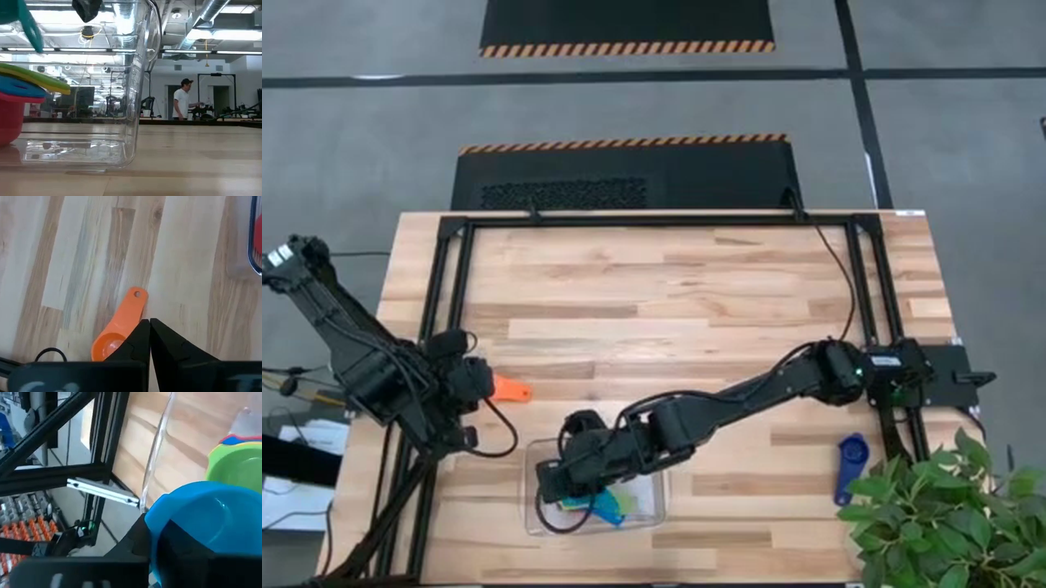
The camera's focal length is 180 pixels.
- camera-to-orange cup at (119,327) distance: 25 cm
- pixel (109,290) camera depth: 28 cm
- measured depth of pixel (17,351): 31 cm
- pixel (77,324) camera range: 29 cm
